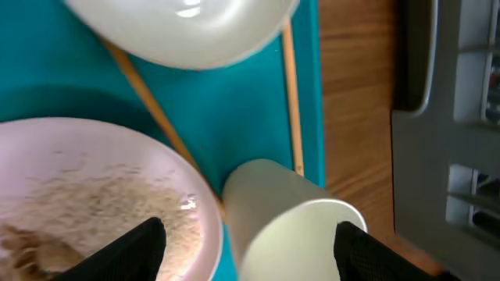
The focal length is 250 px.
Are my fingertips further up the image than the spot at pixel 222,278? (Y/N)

Y.

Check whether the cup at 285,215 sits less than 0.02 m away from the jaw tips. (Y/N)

N.

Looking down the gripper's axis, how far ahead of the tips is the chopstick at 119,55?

0.087 m.

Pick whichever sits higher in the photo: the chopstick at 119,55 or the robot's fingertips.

The chopstick at 119,55.

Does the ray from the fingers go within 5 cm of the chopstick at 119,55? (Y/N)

N.

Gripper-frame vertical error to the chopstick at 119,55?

Up 0.052 m.

